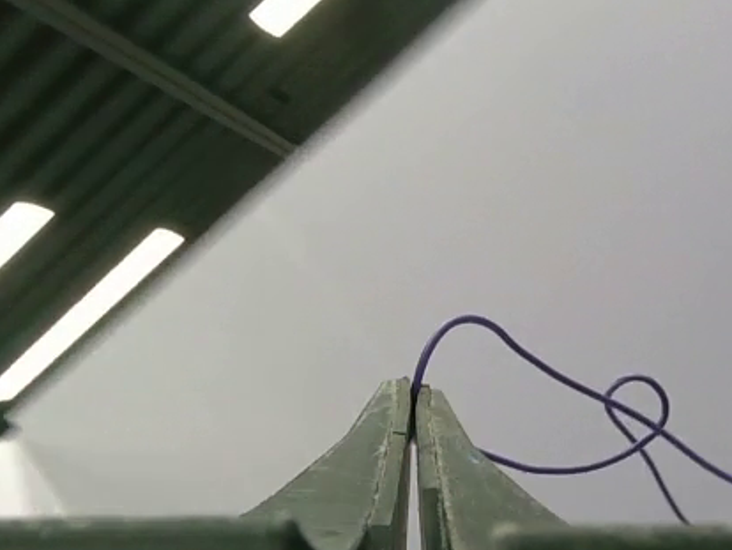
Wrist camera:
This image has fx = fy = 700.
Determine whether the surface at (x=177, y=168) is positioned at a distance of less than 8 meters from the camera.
Yes.
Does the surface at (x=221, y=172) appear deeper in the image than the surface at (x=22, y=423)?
Yes.
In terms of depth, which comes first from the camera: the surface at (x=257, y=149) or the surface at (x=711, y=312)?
The surface at (x=711, y=312).
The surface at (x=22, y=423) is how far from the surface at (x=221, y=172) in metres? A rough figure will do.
3.0 meters.
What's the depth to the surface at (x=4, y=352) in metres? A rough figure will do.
3.8 meters.
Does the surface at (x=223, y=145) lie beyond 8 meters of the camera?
No.
